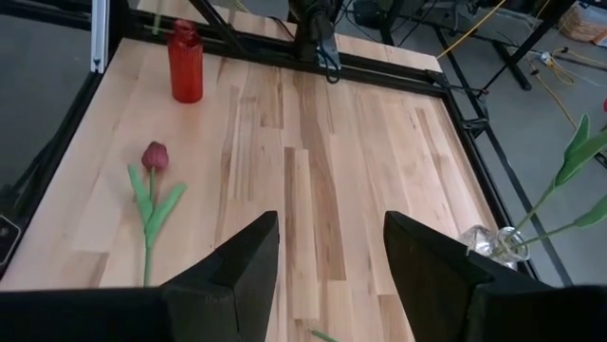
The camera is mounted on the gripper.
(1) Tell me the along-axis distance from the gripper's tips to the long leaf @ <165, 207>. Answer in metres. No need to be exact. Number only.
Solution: 0.28
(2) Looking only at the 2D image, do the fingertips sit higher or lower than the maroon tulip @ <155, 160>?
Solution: lower
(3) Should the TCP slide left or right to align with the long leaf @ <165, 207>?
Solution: left
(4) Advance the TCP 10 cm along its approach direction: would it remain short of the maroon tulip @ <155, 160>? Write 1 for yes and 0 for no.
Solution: 1
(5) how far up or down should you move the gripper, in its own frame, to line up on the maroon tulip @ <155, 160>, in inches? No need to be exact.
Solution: down: 3
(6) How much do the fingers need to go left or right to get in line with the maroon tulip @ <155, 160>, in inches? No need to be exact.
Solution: left: 9
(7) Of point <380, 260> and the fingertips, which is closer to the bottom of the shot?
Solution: point <380, 260>
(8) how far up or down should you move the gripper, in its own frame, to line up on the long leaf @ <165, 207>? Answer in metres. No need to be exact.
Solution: down: 0.14
